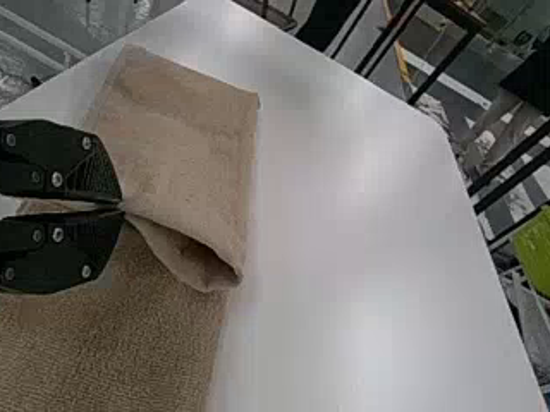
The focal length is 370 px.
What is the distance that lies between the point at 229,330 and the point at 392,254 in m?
0.239

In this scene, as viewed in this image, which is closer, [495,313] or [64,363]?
[64,363]

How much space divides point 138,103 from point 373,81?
3637mm

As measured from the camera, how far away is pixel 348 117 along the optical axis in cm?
64.4

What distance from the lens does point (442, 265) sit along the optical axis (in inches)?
18.82

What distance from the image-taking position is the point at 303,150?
0.503 metres

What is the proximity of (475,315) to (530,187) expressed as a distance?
13.001 feet

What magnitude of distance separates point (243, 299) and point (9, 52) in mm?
1828

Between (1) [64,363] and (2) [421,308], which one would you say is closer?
(1) [64,363]

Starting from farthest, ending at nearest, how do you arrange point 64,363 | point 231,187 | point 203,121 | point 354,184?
point 354,184, point 203,121, point 231,187, point 64,363

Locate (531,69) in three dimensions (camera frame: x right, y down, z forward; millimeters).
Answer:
(1868, -998, 2835)

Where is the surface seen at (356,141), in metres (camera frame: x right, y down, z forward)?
(0.127, -0.102, 0.597)

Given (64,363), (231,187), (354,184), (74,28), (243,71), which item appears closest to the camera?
(64,363)

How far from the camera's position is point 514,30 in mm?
8040

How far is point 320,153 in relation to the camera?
1.704 ft

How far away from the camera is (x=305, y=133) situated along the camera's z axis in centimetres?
53.6

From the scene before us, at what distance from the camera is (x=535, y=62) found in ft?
9.219

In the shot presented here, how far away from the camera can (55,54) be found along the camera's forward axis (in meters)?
1.547

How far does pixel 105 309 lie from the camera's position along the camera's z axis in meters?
0.237

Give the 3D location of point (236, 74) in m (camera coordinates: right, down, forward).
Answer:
(-0.059, -0.199, 0.560)

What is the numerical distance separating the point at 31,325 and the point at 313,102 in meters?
0.522

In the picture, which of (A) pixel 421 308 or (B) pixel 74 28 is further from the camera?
(B) pixel 74 28

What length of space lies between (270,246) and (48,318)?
7.74 inches
